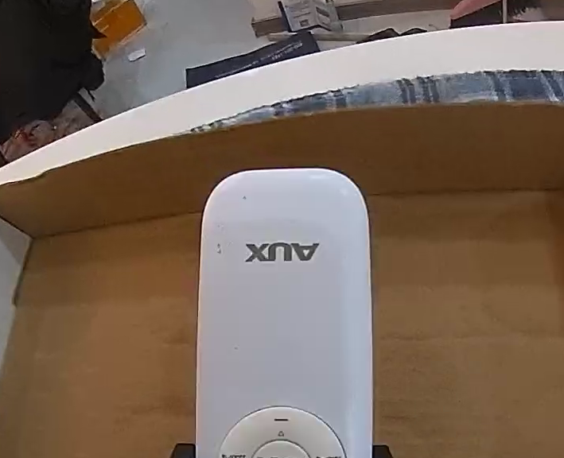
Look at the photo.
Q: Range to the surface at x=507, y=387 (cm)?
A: 12.0 centimeters
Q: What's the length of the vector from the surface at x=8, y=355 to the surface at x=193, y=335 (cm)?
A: 8.8 centimeters
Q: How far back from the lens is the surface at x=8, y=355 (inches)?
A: 6.9 inches
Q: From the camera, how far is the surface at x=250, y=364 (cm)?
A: 10.5 centimeters
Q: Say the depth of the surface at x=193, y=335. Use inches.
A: 6.1 inches
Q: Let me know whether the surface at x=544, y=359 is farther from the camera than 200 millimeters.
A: no
